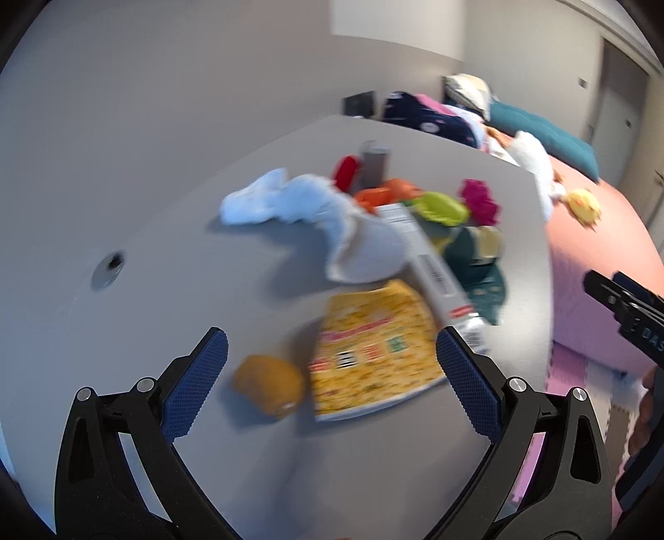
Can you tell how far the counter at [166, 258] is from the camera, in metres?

0.244

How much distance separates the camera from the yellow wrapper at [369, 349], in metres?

0.162

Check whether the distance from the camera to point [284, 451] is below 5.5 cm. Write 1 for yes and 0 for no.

0

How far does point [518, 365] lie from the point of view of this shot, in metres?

0.157

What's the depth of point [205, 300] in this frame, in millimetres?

208

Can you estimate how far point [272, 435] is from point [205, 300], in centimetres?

13.0

